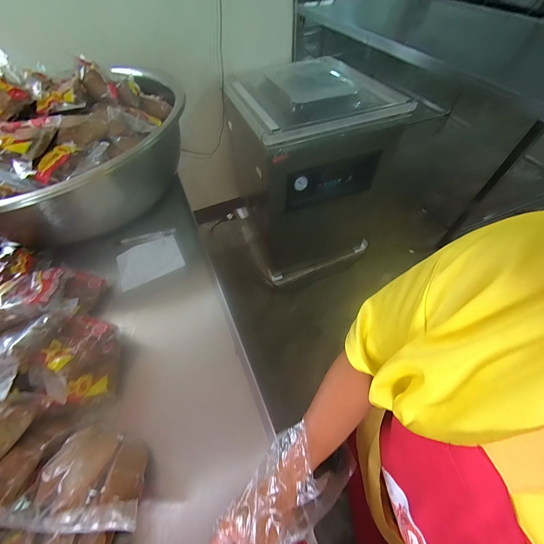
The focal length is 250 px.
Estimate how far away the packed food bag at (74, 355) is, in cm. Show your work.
Endpoints: (28, 370), (120, 370)
Actual size ~ 15.0 cm
Size in the image = 120 - 28 = 92 px
Distance = focal length * actual size / size in the image = 250 * 15.0 / 92 = 40.8 cm
